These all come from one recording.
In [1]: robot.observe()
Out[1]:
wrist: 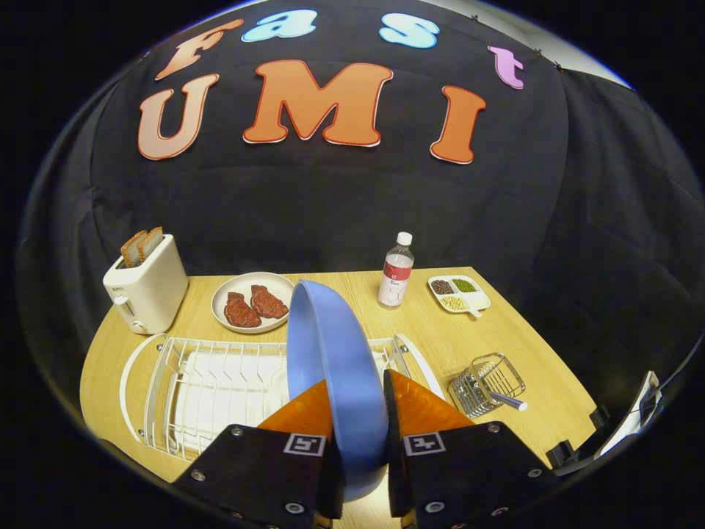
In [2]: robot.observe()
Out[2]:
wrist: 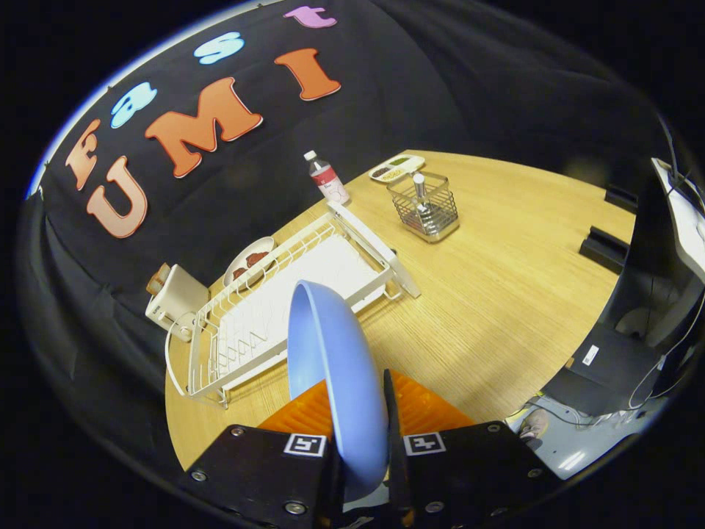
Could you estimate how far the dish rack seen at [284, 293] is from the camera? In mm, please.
450 mm
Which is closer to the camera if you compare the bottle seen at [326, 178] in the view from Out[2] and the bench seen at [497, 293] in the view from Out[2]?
the bench
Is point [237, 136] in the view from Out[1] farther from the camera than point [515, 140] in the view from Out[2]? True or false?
false
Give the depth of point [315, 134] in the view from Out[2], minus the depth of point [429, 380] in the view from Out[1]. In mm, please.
459 mm
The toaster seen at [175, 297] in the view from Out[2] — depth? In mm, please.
471 mm
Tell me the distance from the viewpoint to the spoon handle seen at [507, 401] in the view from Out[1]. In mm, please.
202 mm
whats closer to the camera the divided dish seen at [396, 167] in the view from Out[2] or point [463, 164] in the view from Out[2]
point [463, 164] in the view from Out[2]
